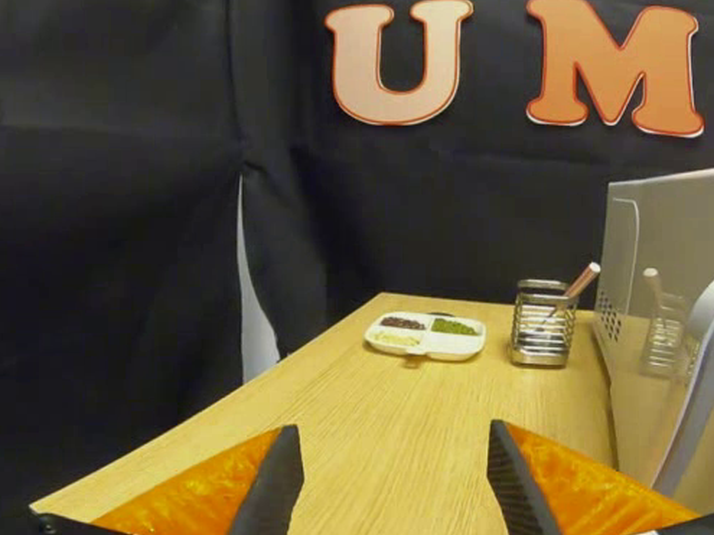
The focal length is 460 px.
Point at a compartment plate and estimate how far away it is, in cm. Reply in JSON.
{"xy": [426, 335], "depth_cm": 64.9}
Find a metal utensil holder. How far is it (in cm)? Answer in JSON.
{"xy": [544, 323], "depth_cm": 57.3}
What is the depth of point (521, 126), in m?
0.829
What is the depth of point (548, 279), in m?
0.882
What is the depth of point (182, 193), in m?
0.846
